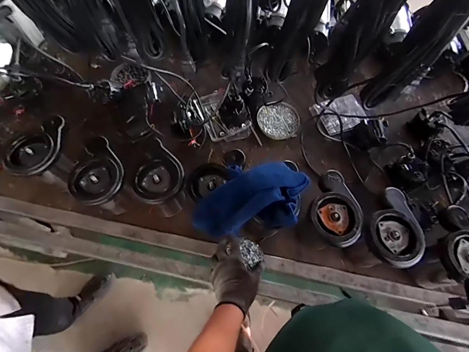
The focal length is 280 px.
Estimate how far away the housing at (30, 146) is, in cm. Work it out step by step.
Endpoints: (3, 163), (65, 126)
True size ≈ 18.3 cm
Size in the image = sqrt((65 - 3)^2 + (163 - 126)^2) = 72 px
Distance = focal length * true size / size in the image = 280 * 18.3 / 72 = 71.2 cm
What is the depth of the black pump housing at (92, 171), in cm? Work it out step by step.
Endpoints: (108, 140), (75, 198)
True size ≈ 16.0 cm
Size in the image = sqrt((108 - 75)^2 + (198 - 140)^2) = 67 px
Distance = focal length * true size / size in the image = 280 * 16.0 / 67 = 66.9 cm
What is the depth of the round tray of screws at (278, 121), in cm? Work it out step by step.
Endpoints: (256, 120), (300, 120)
True size ≈ 15.2 cm
Size in the image = 300 - 256 = 44 px
Distance = focal length * true size / size in the image = 280 * 15.2 / 44 = 96.7 cm
